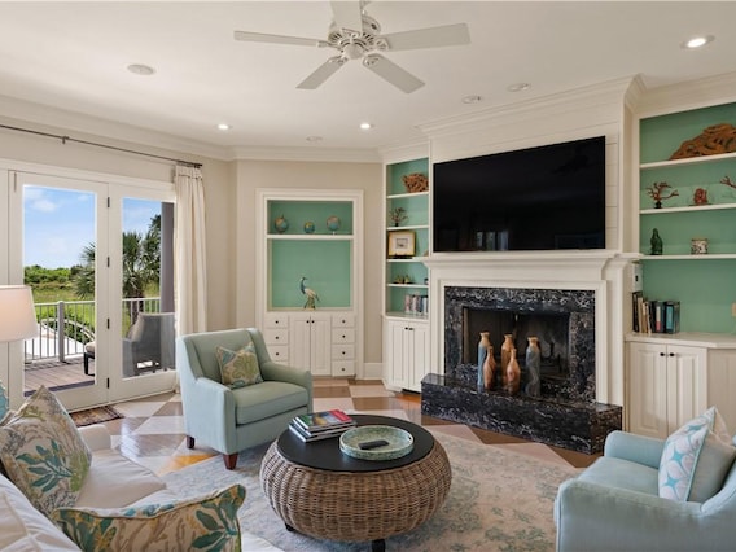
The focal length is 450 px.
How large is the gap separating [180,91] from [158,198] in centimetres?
162

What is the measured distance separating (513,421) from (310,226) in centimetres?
335

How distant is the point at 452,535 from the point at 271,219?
446cm

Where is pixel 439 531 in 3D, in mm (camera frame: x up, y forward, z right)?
(-1330, 2354, 374)

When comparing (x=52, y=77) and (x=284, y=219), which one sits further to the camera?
(x=284, y=219)

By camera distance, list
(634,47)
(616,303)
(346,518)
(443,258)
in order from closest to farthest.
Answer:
1. (346,518)
2. (634,47)
3. (616,303)
4. (443,258)

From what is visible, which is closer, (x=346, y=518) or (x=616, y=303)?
(x=346, y=518)

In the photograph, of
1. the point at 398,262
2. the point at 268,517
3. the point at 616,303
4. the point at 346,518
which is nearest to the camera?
the point at 346,518

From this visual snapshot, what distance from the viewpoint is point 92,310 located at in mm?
4504

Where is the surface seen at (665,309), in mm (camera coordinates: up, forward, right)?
(-270, 3711, 2437)

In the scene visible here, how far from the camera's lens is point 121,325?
15.4ft

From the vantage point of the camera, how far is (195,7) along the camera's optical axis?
2.52 meters

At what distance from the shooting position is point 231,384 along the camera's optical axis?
3490 millimetres

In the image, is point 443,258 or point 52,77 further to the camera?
point 443,258

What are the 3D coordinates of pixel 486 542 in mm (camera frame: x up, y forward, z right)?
(-1332, 2266, 594)

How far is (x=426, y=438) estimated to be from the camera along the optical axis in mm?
2539

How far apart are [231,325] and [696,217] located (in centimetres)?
494

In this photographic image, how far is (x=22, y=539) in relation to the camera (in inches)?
32.8

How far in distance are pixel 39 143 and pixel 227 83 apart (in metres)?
1.96

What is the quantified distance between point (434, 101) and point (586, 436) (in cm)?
299

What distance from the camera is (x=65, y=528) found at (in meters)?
1.02

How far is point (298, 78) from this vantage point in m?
3.50

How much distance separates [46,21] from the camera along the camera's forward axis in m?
2.66
